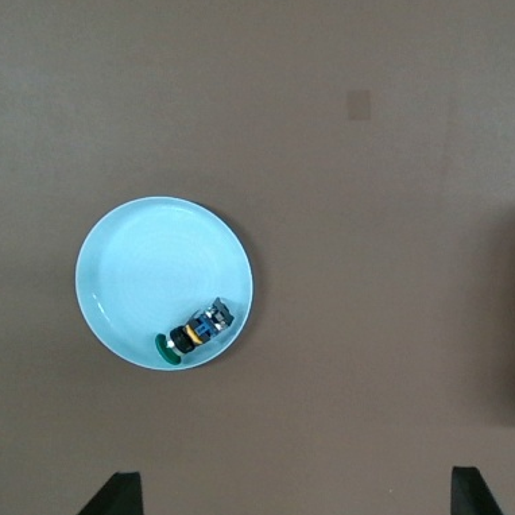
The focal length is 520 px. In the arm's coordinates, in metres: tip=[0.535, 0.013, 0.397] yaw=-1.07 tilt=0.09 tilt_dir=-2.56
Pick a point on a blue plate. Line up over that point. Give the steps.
Blue plate: at (159, 256)
Spot straight below the gripper: (320, 272)
Gap right in the image ~ -0.172 m
Gap up in the image ~ 0.020 m
Image right, in the arm's axes = (cos(yaw), sin(yaw)) = (cos(-1.07), sin(-1.07)) = (0.480, -0.877)
Image up, in the arm's axes = (-sin(yaw), cos(yaw)) = (0.877, 0.480)
Move = gap right * image right + gap up * image up = -0.172 * (0.480, -0.877) + 0.020 * (0.877, 0.480) = (-0.065, 0.160) m
Goal = tip + move = (0.535, 0.013) + (-0.065, 0.160) = (0.470, 0.173) m
Distance to move = sqrt((-0.065)**2 + 0.160**2) = 0.173 m
Lined up before moving (within 0.02 m)? 0.173 >= 0.02, so no
